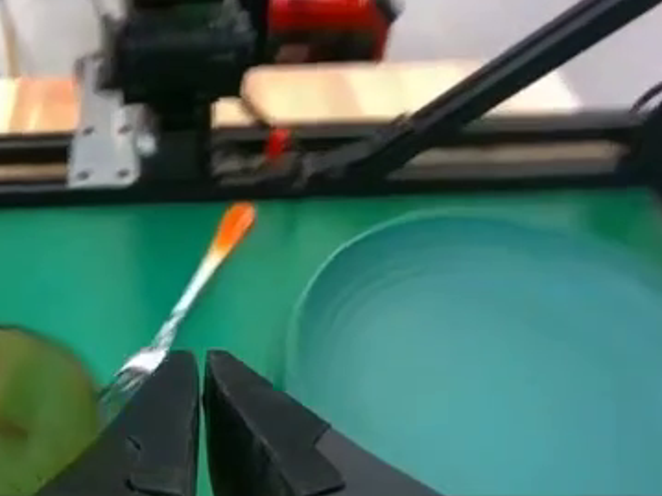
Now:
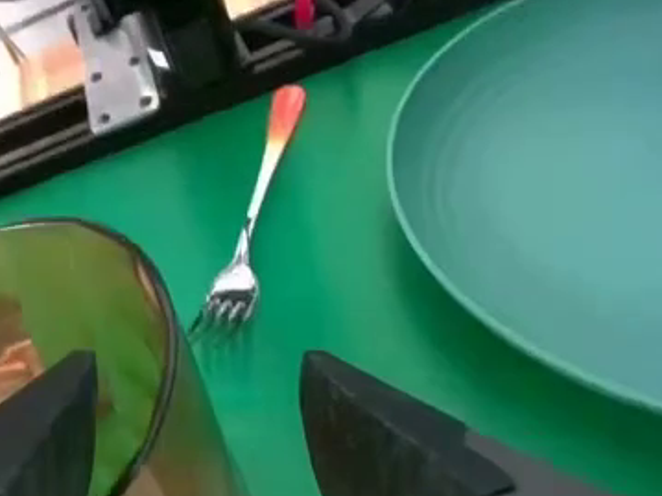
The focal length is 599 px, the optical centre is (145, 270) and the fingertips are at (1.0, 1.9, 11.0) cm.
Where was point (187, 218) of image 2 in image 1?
[126, 290]
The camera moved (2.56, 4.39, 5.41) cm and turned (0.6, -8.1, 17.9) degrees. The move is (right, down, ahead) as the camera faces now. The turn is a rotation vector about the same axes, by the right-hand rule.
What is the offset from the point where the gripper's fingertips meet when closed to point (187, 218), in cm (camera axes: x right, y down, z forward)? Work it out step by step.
In image 1: (126, 290)
Lens distortion: small
Corrected for the turn = (126, 290) rotated by (-0.6, 8.1, -17.9) degrees = (218, 288)
Shift in y = 288 - 218 = 70 px
Pixels from centre = 288 - 270 = 18 px
Depth = (focal length · move down - pixels from centre · move ahead) / shift = (599 · 4.39 - 18 · 5.41) / 70 = (2629.61 - 97.38) / 70 = 2532.23 / 70 = 36.2 cm
Right of the camera = (x - centre x) · depth / focal length = (187 - 145) · 36.2 / 599 = 2.5 cm
Down from the camera = (y - centre y) · depth / focal length = (218 - 270) · 36.2 / 599 = -3.1 cm
From the fingertips = (right, down, depth) - fingertips = (2.5, -3.1, 36.2) - (1.0, 1.9, 11.0) = (1.5, -5.0, 25.2) cm
Is that point where the fingertips would close? no
